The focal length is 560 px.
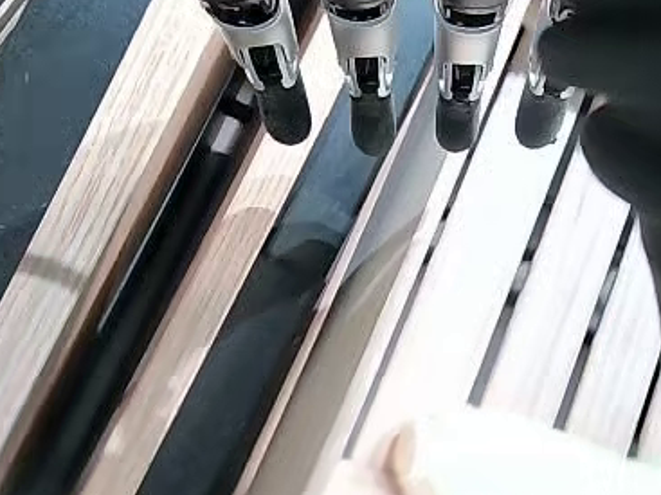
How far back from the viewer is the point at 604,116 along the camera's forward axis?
6.4 centimetres

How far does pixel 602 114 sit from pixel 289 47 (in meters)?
0.096

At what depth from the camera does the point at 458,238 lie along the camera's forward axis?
0.393m

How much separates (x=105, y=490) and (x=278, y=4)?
0.193m

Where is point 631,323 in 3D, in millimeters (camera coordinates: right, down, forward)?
(246, 62, 431)

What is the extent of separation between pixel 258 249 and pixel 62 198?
0.216ft

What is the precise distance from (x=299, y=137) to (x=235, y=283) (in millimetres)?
81

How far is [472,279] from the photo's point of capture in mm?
395

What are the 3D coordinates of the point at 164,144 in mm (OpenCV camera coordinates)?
(-51, -32, 190)

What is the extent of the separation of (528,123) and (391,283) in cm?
8.8

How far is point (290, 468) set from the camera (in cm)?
22.5

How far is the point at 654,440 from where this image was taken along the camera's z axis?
0.435m

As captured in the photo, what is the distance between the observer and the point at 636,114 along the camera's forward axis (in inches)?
2.24

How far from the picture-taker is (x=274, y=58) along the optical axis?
14.4 centimetres

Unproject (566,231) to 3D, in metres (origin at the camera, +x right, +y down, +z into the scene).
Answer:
(0.182, -0.013, 0.415)

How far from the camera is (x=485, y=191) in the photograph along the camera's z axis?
398 millimetres

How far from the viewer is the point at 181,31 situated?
0.181 m

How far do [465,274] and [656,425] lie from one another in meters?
0.223
